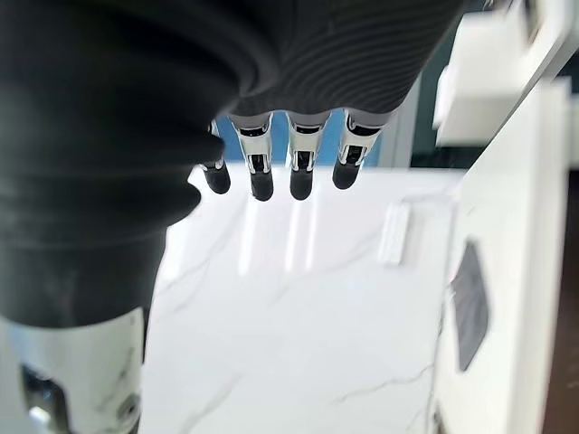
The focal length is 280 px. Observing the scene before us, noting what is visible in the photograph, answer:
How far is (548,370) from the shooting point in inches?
15.99

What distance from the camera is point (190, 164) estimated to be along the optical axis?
0.208 ft

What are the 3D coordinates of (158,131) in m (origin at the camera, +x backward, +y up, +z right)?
(-0.054, 0.019, -0.022)

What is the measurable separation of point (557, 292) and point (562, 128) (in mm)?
240

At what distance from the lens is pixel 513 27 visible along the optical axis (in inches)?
25.02

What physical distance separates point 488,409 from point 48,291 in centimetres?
64.6

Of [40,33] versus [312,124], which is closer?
[40,33]

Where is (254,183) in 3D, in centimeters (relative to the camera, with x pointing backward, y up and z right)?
(-17.3, 2.9, -1.3)

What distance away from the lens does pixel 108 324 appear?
0.197 ft

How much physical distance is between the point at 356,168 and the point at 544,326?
0.457 metres

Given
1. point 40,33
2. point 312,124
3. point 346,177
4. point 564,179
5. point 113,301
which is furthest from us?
point 564,179

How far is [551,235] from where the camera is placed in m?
0.414

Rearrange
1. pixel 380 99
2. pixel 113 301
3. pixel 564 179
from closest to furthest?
1. pixel 113 301
2. pixel 380 99
3. pixel 564 179

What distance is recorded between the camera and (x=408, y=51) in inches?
2.61

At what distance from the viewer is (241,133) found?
13.2cm

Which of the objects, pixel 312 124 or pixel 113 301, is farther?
pixel 312 124

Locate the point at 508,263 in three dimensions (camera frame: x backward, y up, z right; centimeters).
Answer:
(-49.7, -5.6, 40.3)

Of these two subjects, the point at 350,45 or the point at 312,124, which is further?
the point at 312,124

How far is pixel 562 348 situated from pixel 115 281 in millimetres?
584

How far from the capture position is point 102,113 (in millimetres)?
48

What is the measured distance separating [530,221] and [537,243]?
0.040 m

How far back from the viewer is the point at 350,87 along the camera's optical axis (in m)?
0.078
